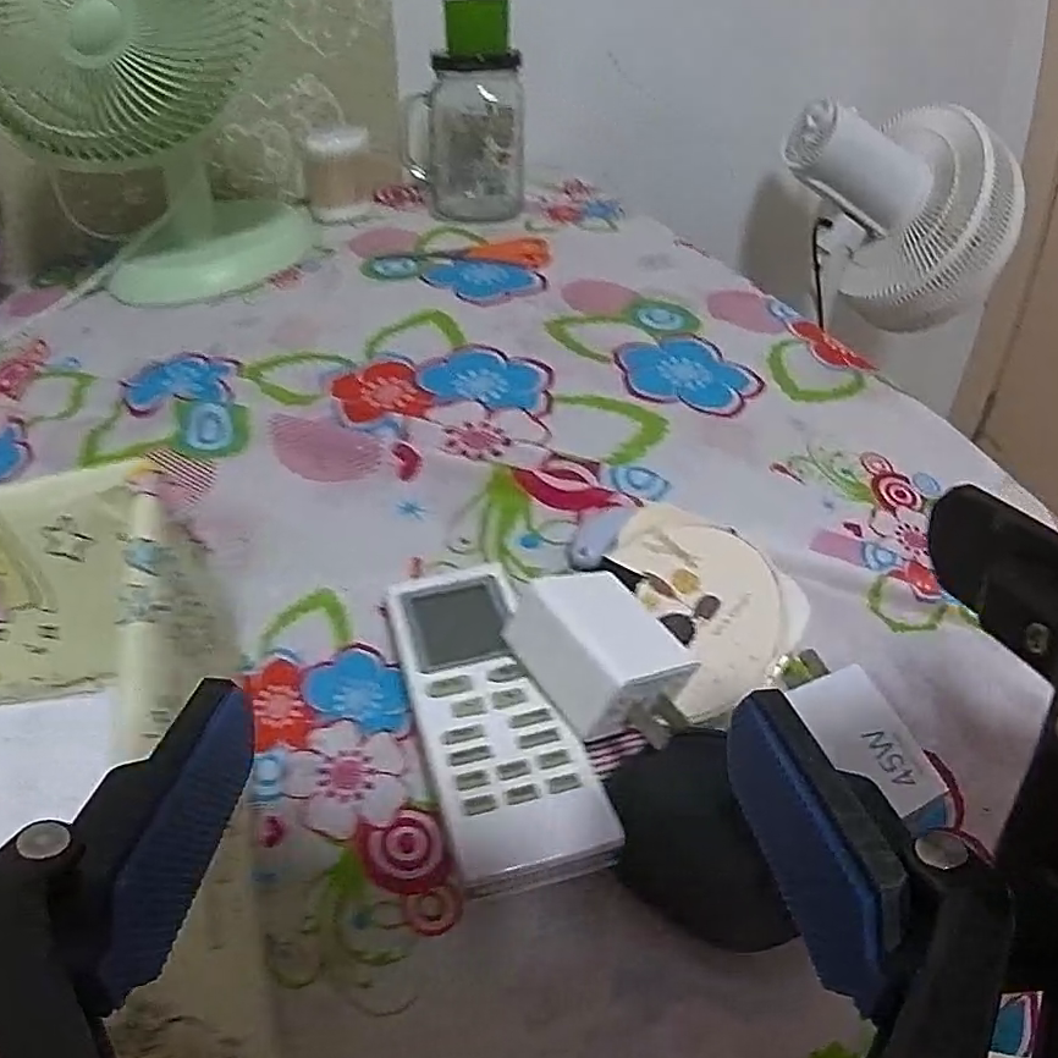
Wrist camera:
Input: Tell me how wide the remote located at (528, 814) is. Measure in cm. Round it.
Output: Approximately 4 centimetres.
Input: Estimate how far from the lens the remote located at (528, 814) is. Measure in cm. Round it.
Output: Approximately 19 centimetres.
